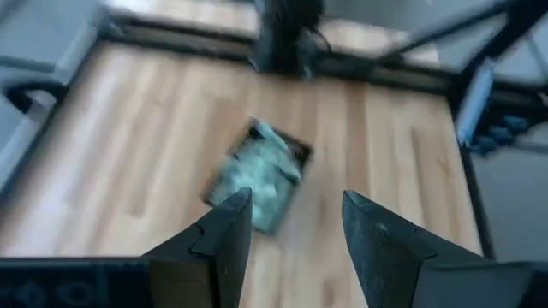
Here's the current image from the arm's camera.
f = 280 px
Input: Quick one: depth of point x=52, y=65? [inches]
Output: 20.3 in
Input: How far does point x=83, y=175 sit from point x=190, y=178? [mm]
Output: 168 mm
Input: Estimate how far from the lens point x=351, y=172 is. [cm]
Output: 50.2 cm
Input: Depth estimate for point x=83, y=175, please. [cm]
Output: 43.9 cm
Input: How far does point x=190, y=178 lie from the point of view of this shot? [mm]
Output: 459 mm
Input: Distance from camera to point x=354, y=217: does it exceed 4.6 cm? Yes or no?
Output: Yes
